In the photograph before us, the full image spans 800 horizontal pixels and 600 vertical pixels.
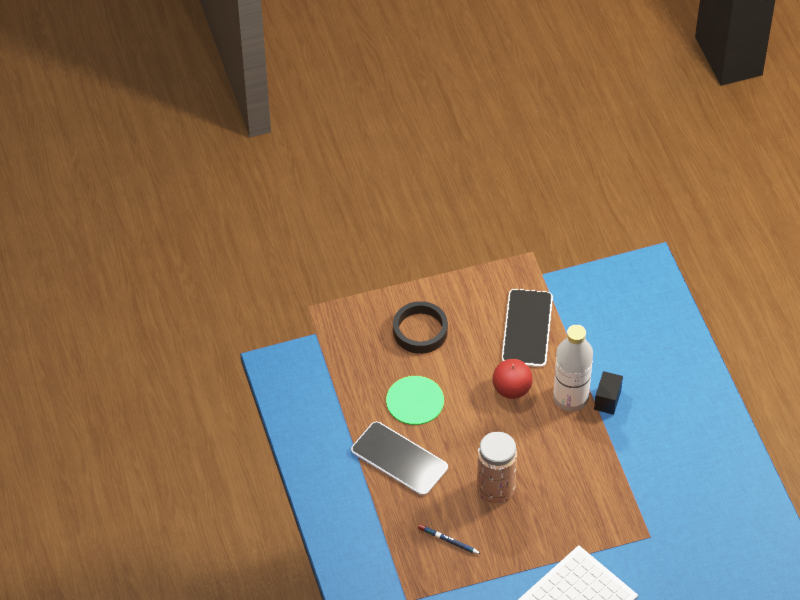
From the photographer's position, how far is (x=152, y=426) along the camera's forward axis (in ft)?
16.85

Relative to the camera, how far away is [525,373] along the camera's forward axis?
13.538 ft

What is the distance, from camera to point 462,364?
420.7 cm

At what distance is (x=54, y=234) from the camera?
5.44 meters

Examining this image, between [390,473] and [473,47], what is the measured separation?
1.91 metres

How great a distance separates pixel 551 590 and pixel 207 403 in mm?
1420

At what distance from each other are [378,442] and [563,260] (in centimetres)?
137.8

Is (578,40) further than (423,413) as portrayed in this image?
Yes

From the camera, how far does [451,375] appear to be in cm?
419.4

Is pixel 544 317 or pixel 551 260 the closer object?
pixel 544 317

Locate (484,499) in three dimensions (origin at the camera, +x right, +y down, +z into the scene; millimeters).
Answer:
(139, 328, 4038)

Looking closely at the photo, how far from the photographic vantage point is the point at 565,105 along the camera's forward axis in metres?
5.65

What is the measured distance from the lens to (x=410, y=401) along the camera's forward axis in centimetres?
415.8

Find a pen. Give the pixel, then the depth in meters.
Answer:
[448,539], 3.993 meters

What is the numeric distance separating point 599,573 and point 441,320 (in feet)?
1.84

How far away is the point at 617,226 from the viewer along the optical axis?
543.9 cm

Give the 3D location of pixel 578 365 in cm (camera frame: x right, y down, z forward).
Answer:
(29.4, 10.8, 404.1)

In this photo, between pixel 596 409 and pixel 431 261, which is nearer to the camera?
pixel 596 409

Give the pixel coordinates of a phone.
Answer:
(527, 327)
